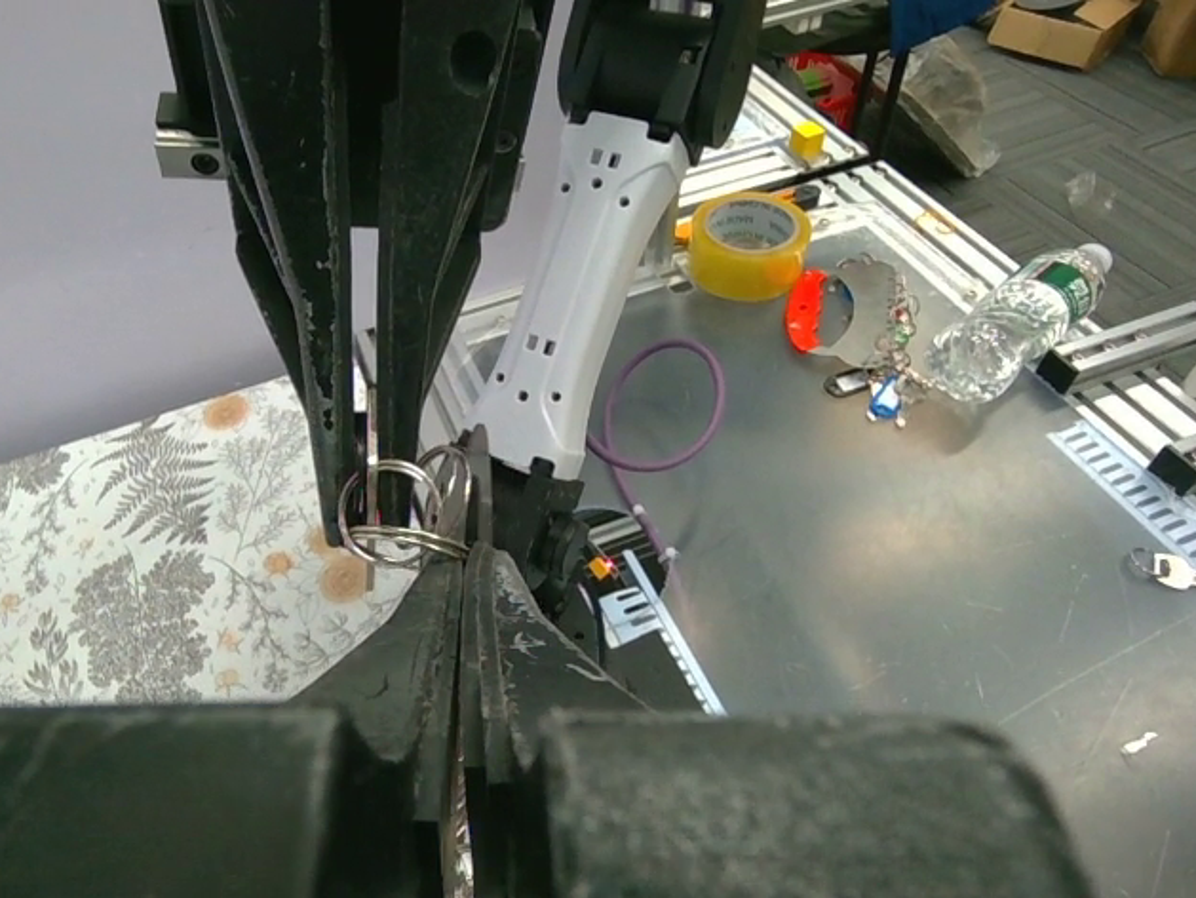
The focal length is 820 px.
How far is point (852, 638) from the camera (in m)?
0.53
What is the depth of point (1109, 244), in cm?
197.3
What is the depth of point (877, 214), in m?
0.81
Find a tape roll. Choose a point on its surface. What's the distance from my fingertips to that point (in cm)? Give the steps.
Where the fingertips would meet: pixel (472, 568), depth ≈ 14.9 cm
Tape roll: pixel (752, 227), depth ≈ 75.9 cm
Ahead = object depth - fingertip depth = 75.9 - 14.9 = 61.0 cm
Right of the fingertips ≈ 25.1 cm
Down from the fingertips ≈ -24.0 cm
Distance = √(ahead² + right² + down²) = √(61.0² + 25.1² + (-24.0)²) = 70.2 cm
